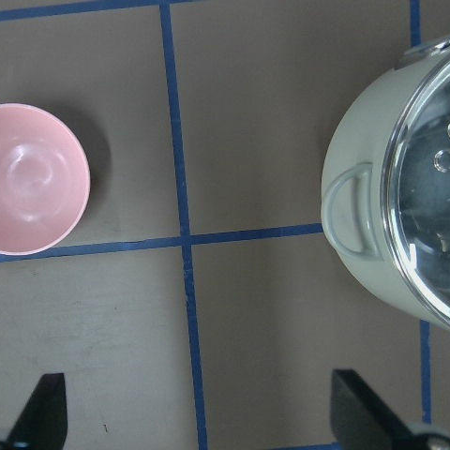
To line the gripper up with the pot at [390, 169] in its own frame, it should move 0.15m to the right and 0.08m up.
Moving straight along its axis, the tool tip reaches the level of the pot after 0.15m.
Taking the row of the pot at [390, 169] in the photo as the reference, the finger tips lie below it.
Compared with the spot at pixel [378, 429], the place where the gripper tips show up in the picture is higher.
